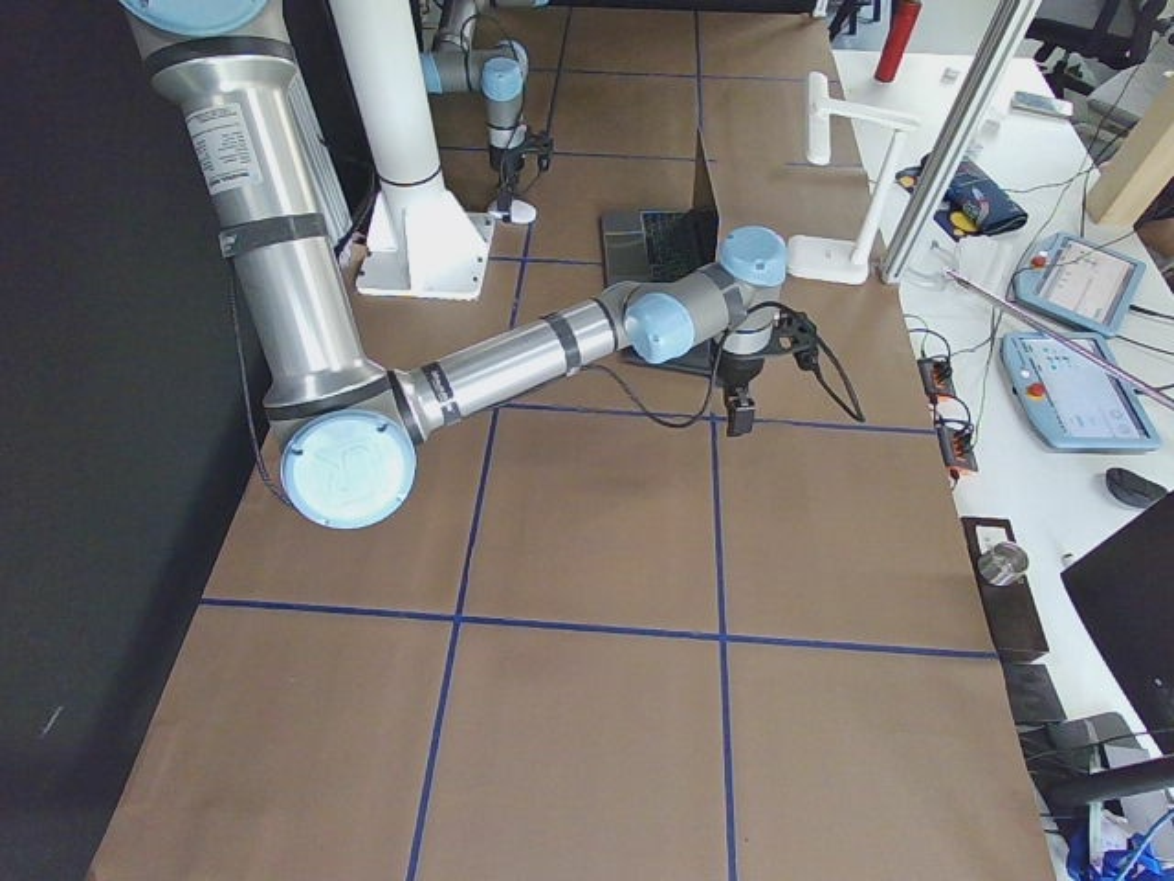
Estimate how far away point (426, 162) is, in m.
1.254
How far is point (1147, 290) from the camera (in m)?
1.580
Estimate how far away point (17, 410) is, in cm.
77.0
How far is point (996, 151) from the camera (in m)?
1.899
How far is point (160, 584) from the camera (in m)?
1.097
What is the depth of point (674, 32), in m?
2.073
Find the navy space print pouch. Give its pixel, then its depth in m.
(969, 206), 1.728 m
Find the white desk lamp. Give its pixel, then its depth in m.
(811, 259), 1.450 m
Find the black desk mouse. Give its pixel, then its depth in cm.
(1125, 485), 124.8 cm
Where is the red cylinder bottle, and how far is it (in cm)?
(901, 28), 200.6 cm
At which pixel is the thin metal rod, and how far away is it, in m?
(1024, 312), 1.515 m
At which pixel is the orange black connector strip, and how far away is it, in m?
(958, 443), 1.284 m
